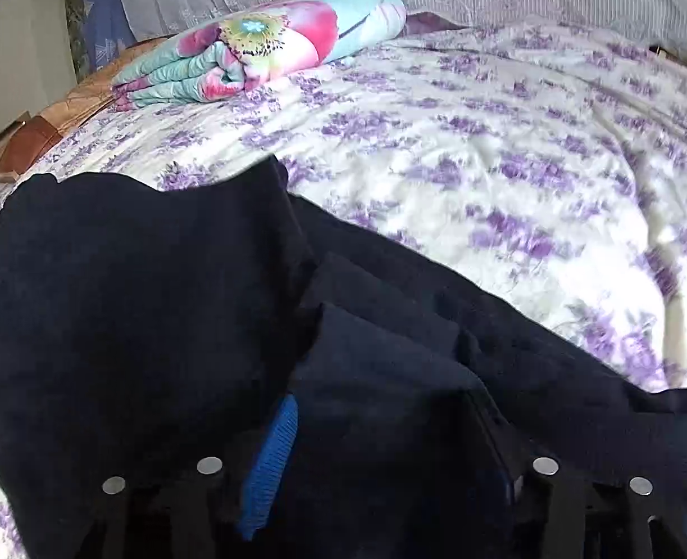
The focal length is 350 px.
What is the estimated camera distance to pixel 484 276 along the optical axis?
0.15 meters

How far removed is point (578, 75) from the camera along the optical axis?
0.35 metres

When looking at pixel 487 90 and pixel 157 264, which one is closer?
pixel 157 264

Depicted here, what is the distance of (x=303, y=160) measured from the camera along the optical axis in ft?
0.84

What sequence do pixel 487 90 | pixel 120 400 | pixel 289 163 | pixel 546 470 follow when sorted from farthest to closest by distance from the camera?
pixel 487 90 → pixel 289 163 → pixel 120 400 → pixel 546 470

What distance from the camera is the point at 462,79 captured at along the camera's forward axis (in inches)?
16.20

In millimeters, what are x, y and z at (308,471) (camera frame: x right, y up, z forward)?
(-12, -59, 95)

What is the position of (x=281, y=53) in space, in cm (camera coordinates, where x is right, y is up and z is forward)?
(-8.4, 28.3, 36.3)

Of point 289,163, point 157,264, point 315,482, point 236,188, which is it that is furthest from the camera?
point 289,163

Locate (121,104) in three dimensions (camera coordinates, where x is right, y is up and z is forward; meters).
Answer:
(-0.443, 0.352, 0.514)

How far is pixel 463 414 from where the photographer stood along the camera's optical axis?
9.7 centimetres

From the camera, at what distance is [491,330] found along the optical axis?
115mm

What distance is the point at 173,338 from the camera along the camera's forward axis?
0.13m

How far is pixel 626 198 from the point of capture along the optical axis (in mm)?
200

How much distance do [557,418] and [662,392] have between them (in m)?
0.07

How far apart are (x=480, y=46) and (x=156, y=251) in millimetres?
552

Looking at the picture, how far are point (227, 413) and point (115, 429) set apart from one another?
5.0cm

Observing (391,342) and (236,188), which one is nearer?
(391,342)

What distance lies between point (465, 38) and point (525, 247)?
0.53m

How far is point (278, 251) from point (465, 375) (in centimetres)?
9.6

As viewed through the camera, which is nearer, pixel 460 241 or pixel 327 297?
pixel 327 297

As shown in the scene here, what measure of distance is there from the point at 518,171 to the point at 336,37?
14.87 inches

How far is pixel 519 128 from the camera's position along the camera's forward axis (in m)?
0.28
